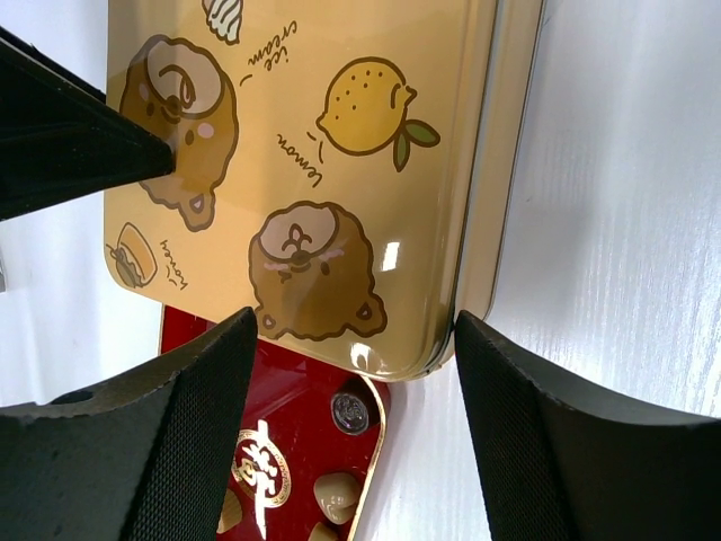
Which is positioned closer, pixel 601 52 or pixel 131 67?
pixel 601 52

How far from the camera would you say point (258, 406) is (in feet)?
0.913

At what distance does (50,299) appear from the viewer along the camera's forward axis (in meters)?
0.400

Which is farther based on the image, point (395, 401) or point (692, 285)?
point (395, 401)

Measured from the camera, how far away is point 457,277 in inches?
5.75

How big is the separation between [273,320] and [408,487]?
0.414 ft

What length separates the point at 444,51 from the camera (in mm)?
126

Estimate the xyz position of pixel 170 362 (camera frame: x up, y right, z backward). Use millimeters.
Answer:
(-21, -43, -98)

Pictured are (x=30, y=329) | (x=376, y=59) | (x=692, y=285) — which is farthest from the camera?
(x=30, y=329)

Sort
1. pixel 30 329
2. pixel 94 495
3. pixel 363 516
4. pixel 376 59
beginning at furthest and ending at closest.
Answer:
pixel 30 329 → pixel 363 516 → pixel 376 59 → pixel 94 495

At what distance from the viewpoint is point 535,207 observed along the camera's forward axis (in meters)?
0.179

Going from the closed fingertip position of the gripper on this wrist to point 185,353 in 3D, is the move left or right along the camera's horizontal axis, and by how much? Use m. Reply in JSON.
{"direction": "left", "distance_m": 0.039}

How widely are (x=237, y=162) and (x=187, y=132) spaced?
3.1cm

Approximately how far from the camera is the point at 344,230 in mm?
152

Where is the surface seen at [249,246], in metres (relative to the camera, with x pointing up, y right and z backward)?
(0.009, -0.045, -0.175)

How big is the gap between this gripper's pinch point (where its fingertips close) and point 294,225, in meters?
0.043

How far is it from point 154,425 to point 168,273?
0.137 metres

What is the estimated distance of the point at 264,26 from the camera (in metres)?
0.157

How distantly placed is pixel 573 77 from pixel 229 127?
0.437ft

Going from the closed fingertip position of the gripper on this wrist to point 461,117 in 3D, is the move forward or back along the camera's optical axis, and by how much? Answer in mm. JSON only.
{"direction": "back", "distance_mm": 22}

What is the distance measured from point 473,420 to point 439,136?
0.084 m

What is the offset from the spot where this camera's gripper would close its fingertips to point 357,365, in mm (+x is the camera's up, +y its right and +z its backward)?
(-16, 1, -9)

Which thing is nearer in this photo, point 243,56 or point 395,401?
point 243,56

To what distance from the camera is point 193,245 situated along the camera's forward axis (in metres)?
0.192

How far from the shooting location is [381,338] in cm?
15.1

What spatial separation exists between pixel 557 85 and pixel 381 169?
8.4 cm

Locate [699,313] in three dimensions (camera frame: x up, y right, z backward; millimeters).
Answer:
(-16, 121, -157)
